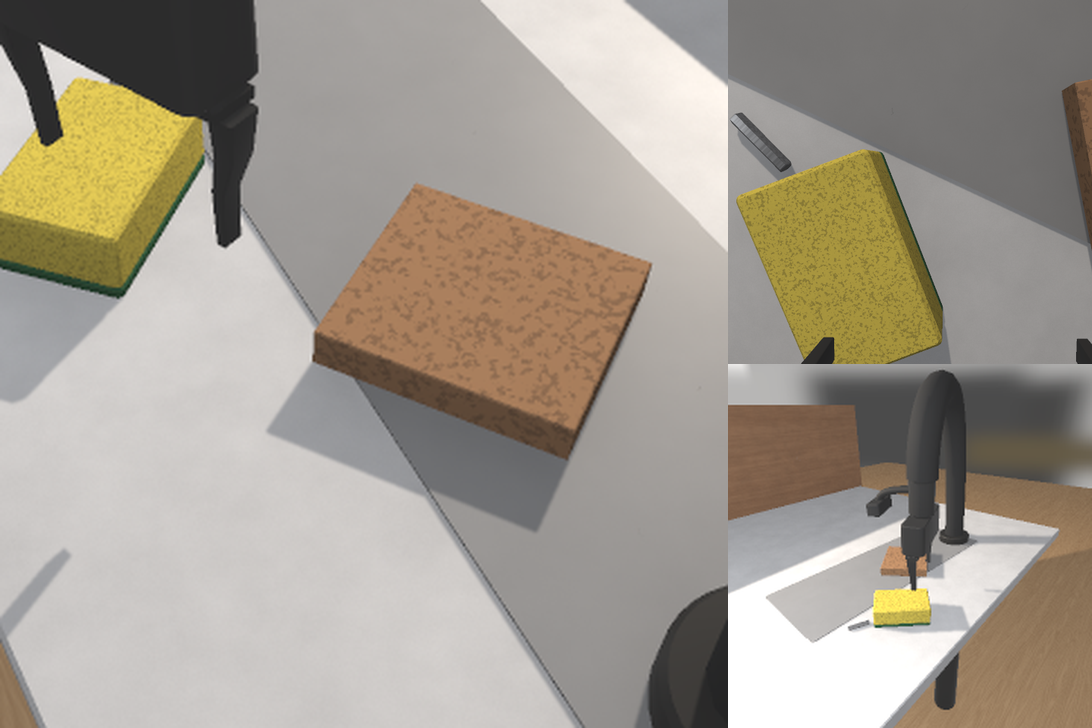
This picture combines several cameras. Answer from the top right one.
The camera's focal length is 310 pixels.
For the tool tip to get to the driver bit at [761, 142], move it 11.0 centimeters to the left, 8.8 centimeters up and 5.4 centimeters forward.
The alignment correction needed for the sponge at [846, 261] in the end effector's frame is 5.3 centimeters to the left and 2.9 centimeters up.
The camera is separated from the sponge at [846, 261] by 15.3 centimeters.
